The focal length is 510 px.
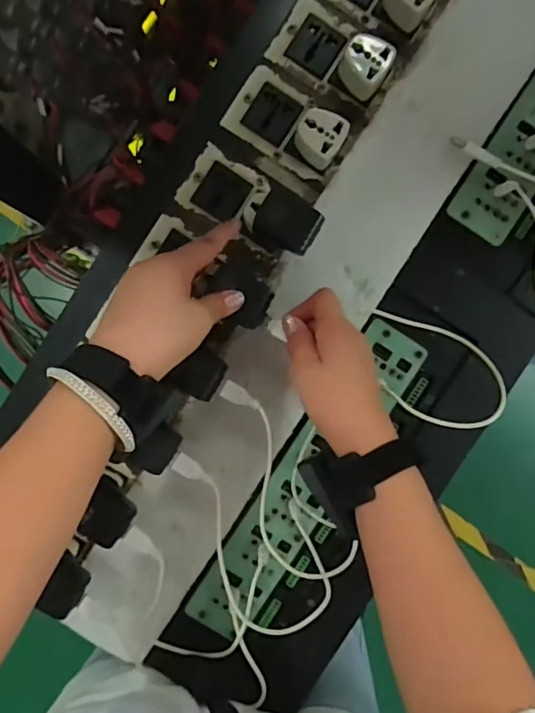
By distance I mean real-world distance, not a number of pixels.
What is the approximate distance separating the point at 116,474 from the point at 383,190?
0.34 meters

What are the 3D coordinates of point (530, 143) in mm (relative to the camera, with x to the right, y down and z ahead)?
(234, -189, 455)

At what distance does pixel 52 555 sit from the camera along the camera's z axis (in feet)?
0.99

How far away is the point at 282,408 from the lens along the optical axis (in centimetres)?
46.1

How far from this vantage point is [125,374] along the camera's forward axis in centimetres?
30.4

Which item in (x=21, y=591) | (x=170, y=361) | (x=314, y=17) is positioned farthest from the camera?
(x=314, y=17)

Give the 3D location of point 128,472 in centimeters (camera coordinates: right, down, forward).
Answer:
(-12.7, 10.7, 46.8)

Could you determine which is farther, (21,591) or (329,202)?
(329,202)

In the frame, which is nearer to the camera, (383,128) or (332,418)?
(332,418)

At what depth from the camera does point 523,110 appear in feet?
1.50

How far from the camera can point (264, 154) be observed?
450 millimetres

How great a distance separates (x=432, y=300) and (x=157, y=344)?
0.870ft

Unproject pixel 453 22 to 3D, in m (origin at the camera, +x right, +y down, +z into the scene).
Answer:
(0.161, -0.291, 0.445)

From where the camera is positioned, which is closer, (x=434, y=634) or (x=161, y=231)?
(x=434, y=634)

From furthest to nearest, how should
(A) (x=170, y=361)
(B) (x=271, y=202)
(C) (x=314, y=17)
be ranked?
(C) (x=314, y=17) → (B) (x=271, y=202) → (A) (x=170, y=361)

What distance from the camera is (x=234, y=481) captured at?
1.516 feet

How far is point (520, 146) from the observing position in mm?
461

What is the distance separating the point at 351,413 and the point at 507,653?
0.18 metres

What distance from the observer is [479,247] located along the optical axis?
1.528ft

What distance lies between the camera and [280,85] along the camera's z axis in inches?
17.59

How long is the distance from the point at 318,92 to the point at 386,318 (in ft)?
0.68

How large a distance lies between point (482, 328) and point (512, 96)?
20.7 centimetres

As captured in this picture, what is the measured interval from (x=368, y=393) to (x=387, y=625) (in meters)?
0.16
